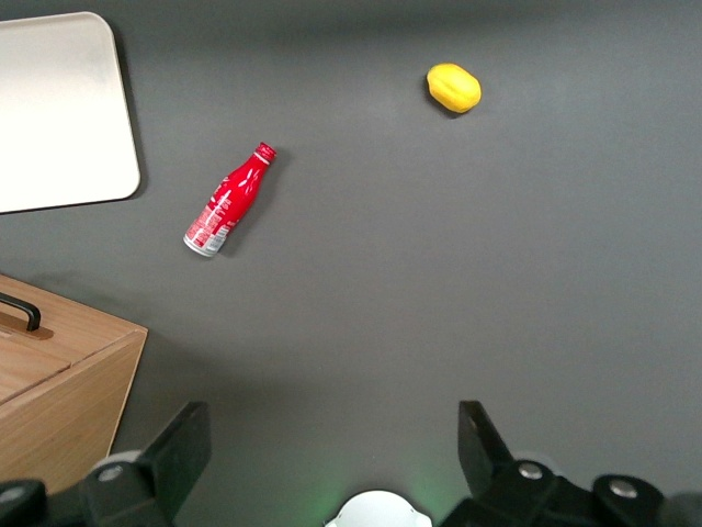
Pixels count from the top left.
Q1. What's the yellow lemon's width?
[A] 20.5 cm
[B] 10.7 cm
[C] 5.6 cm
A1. [C]

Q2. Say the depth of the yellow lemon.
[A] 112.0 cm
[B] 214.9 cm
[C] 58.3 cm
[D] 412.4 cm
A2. [C]

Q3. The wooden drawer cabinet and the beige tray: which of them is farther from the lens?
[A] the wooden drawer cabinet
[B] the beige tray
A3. [B]

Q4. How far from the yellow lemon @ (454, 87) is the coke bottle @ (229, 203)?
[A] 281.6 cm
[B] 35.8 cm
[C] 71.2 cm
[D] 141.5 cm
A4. [B]

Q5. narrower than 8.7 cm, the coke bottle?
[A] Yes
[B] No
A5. [A]

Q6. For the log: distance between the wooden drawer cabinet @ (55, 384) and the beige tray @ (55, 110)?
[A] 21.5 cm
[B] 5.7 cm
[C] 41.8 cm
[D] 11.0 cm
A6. [C]

